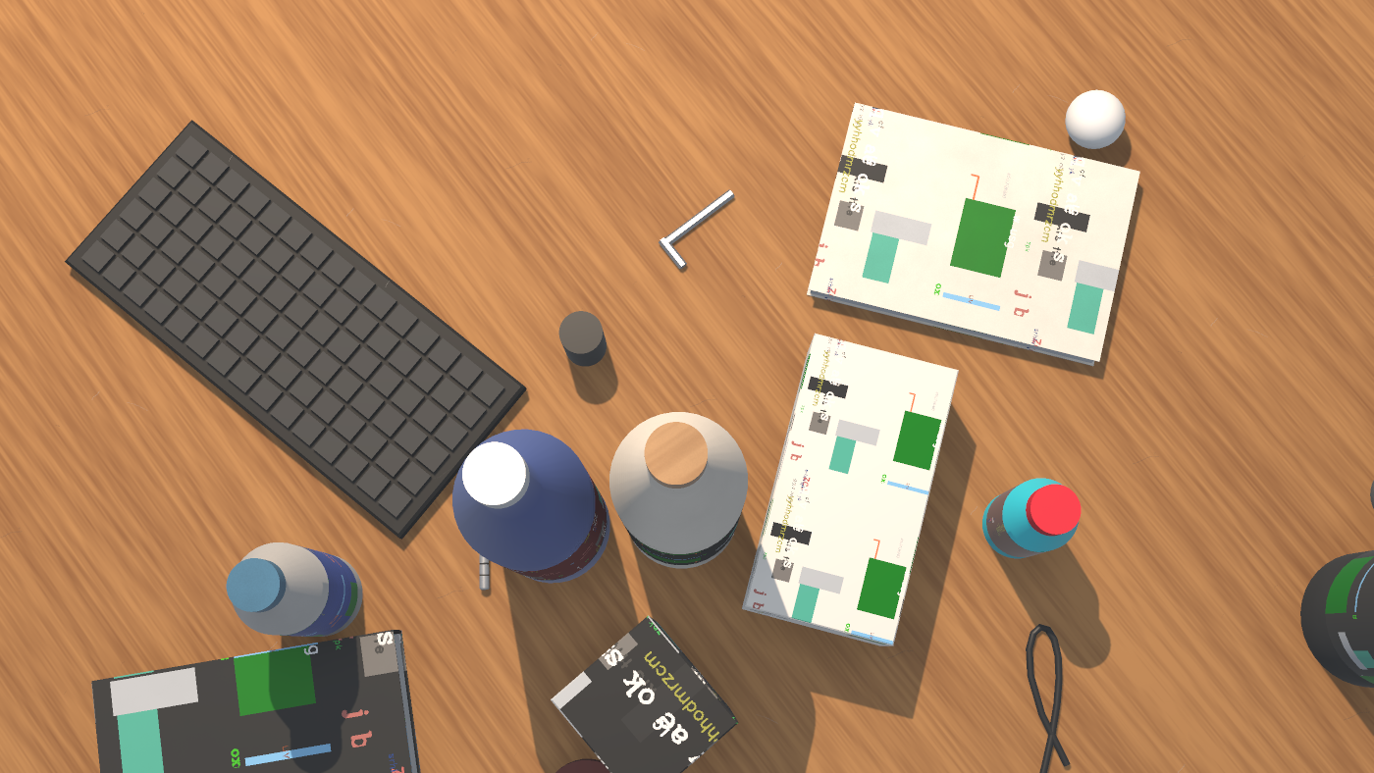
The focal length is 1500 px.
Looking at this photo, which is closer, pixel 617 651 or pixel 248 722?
pixel 617 651

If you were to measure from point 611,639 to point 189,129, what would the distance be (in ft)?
1.493

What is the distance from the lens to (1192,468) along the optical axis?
1009 mm

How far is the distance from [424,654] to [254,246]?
29.9cm

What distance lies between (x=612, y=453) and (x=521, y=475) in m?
0.306

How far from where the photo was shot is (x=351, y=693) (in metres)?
0.957

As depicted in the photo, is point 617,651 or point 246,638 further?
point 246,638

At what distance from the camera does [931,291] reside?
1014 mm

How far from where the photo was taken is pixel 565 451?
81.7 centimetres

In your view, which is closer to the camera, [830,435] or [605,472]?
[830,435]

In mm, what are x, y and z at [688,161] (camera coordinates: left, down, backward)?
(-1, -157, -1048)

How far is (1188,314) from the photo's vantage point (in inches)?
40.43

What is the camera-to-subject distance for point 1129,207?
1.023 m

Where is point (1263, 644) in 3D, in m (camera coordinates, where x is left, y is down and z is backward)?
(-0.379, 0.170, -0.988)

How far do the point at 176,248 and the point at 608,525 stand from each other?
0.350 metres

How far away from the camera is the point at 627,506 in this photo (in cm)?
80.5

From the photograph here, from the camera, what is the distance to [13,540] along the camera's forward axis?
1004 millimetres
